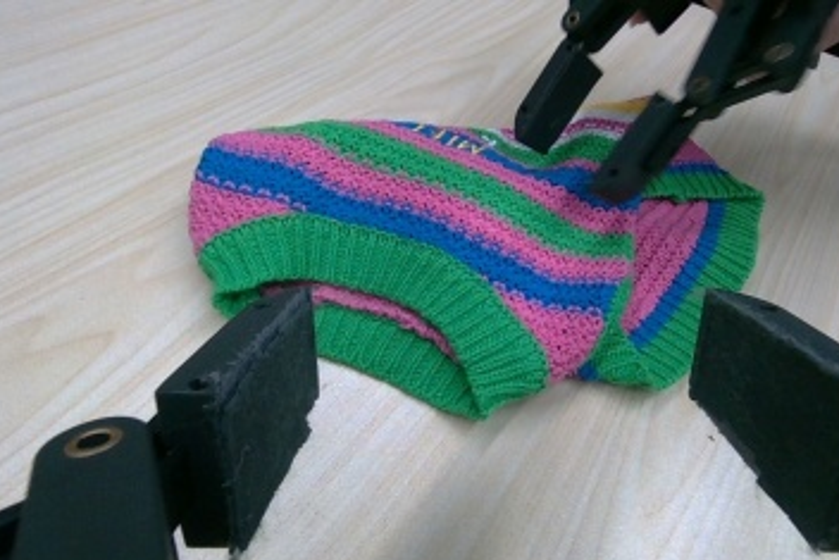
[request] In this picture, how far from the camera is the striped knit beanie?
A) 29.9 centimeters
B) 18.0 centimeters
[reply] B
